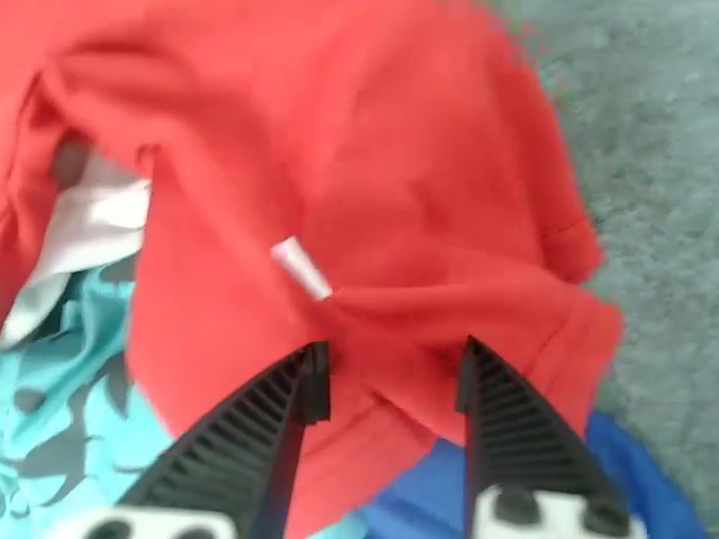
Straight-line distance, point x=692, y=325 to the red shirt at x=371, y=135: 141mm.
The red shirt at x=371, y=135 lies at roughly 131mm from the camera.
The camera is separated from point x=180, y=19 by 125mm.
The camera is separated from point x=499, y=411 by 101mm.
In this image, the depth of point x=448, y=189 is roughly 142mm.
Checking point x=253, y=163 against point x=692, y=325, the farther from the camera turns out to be point x=692, y=325.
